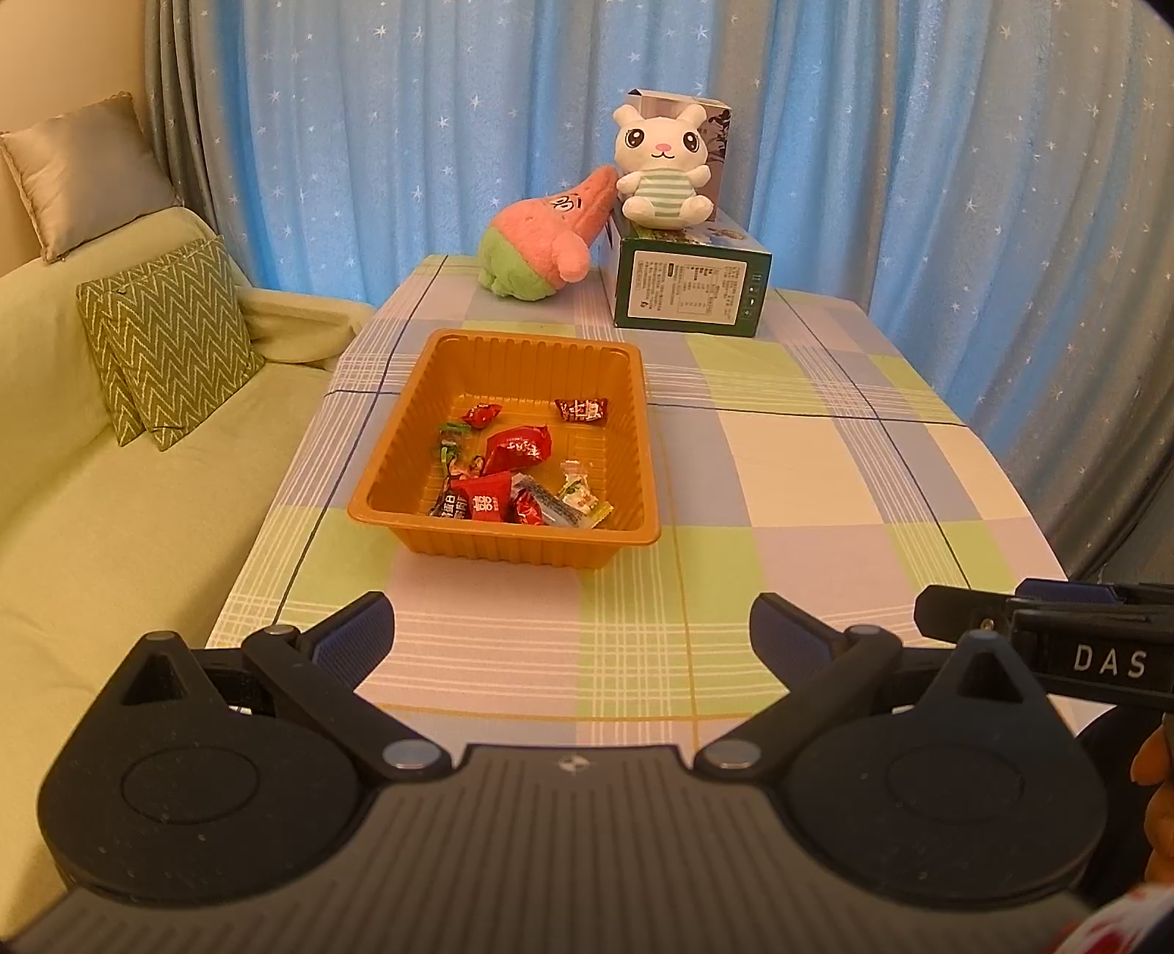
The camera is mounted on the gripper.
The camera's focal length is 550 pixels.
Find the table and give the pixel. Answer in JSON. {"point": [800, 470]}
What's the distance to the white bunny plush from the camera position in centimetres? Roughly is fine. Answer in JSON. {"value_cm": 64}
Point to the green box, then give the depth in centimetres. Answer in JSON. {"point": [690, 290], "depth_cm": 70}
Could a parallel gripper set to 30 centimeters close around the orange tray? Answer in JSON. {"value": true}
